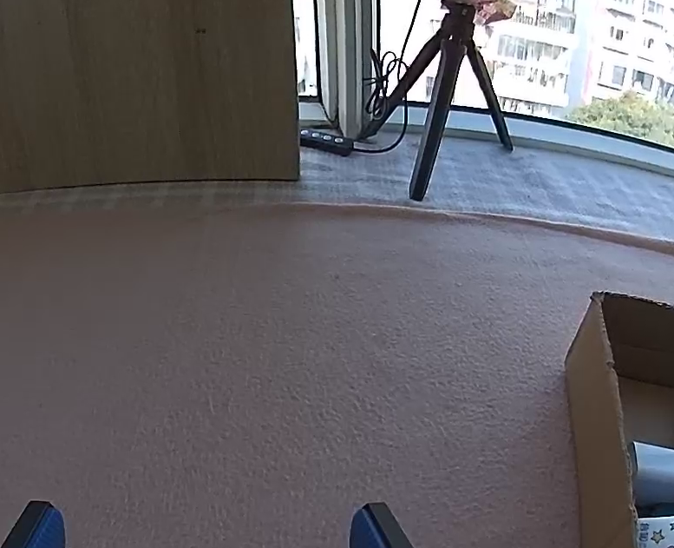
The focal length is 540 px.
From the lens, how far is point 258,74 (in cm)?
46.9

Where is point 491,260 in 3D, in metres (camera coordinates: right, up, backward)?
(0.129, 0.015, -0.434)

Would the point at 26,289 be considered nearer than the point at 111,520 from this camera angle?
No

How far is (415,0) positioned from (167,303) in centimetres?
43.8

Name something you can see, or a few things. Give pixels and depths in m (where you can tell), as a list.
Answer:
- grey cap (663, 473)
- open cardboard box (593, 395): 0.279 m
- wooden board (64, 4): 0.421 m

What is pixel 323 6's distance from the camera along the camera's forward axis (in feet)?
1.721

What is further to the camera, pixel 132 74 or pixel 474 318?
pixel 132 74

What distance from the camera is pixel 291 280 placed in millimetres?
398

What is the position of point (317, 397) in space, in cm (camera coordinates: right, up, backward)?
(-1.1, -7.3, -31.6)

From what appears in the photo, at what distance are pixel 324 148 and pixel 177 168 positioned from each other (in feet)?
0.528

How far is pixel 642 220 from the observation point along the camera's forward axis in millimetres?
529

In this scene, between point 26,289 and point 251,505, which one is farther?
point 26,289

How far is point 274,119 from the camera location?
490mm

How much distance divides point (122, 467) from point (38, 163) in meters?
0.381

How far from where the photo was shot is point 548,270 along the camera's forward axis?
0.431 metres

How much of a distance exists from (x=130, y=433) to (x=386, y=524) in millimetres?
233

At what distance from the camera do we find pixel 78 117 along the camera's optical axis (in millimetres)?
477

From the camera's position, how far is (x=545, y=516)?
0.853 feet
